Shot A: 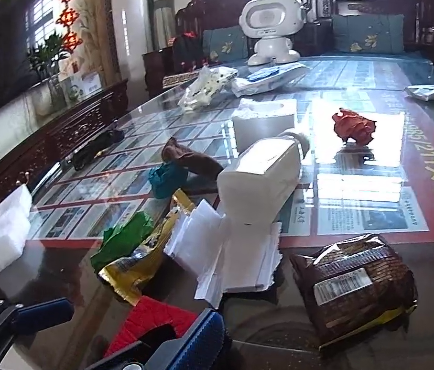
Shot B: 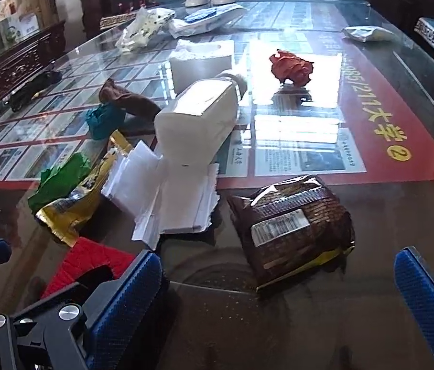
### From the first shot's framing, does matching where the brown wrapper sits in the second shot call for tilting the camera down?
yes

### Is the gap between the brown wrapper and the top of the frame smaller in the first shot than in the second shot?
no

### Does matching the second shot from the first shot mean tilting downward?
yes

